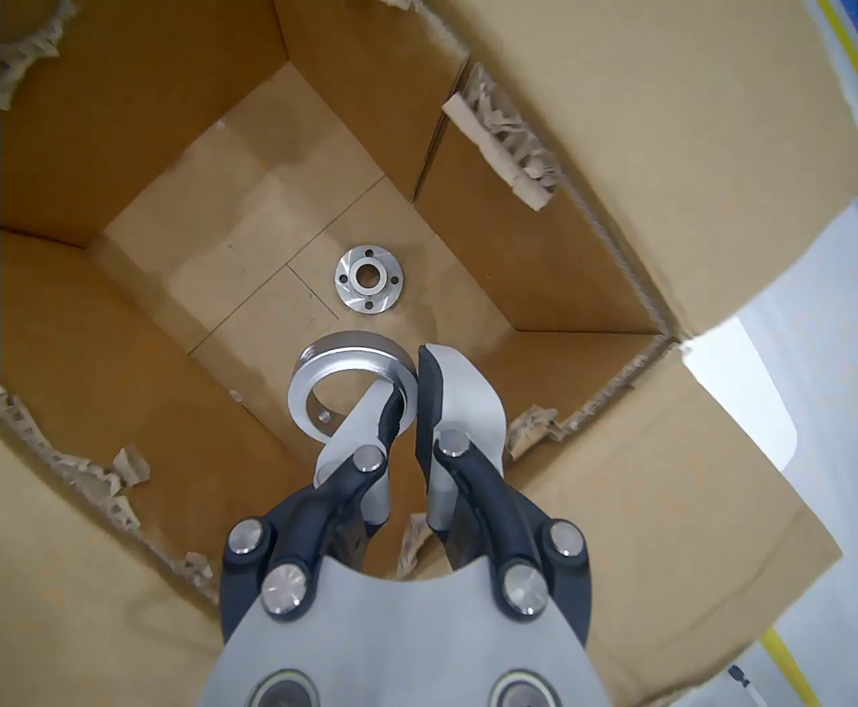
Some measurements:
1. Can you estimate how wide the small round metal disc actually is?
Roughly 5.7 cm
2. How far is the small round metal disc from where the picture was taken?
Roughly 27.0 cm
